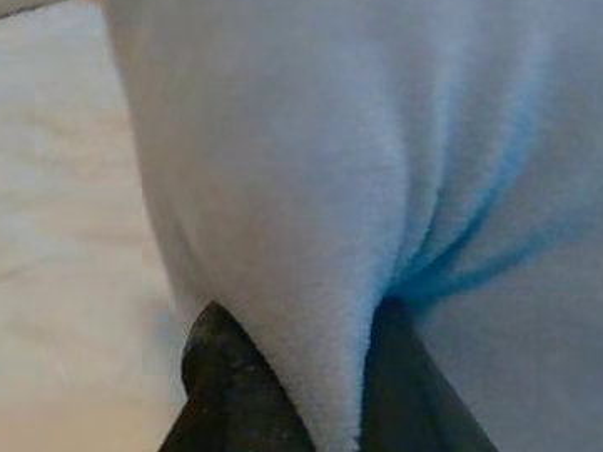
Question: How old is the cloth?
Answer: I can't tell the cloth's age from the photo.

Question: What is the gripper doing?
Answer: Its dark fingers are pinching a soft, greyish-blue cloth.

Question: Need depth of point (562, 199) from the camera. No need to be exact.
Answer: 10 centimetres

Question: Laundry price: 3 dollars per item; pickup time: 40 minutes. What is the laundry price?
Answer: 3 dollars per item.

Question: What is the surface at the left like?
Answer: It is a pale, cream-coloured surface with a slightly uneven look.

